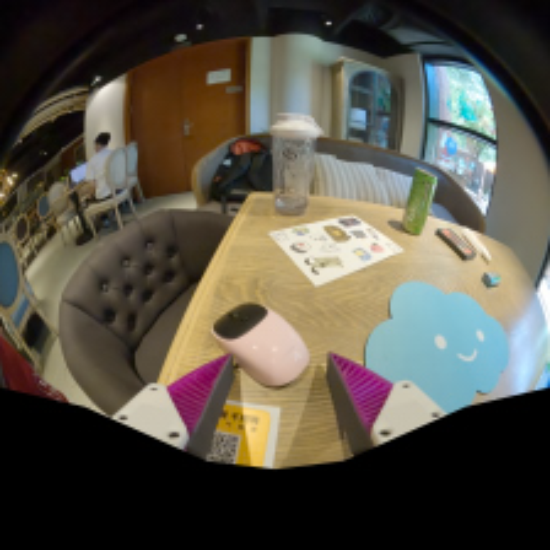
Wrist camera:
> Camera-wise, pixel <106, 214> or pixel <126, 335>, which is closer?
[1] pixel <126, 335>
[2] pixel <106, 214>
[1] pixel <126, 335>
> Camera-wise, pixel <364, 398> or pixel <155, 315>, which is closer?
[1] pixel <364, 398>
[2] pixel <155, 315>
[1] pixel <364, 398>
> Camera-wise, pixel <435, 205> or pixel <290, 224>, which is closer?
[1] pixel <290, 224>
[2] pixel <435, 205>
[1] pixel <290, 224>
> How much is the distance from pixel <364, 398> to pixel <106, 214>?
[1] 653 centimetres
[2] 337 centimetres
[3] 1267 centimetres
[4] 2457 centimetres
[2] 337 centimetres
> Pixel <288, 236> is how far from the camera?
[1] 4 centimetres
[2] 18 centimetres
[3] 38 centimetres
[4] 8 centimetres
[3] 38 centimetres
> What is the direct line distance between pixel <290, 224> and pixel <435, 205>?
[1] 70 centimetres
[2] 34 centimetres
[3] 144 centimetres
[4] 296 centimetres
[3] 144 centimetres
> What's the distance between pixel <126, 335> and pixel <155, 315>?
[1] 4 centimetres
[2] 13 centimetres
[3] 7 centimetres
[2] 13 centimetres
